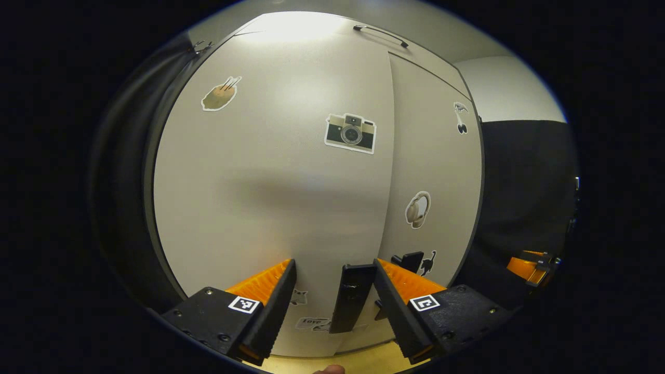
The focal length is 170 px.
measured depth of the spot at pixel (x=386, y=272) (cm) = 12.3
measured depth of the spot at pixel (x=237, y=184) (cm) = 13.3
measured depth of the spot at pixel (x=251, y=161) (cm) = 13.5
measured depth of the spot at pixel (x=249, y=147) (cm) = 13.3
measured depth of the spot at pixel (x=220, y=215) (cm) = 13.0
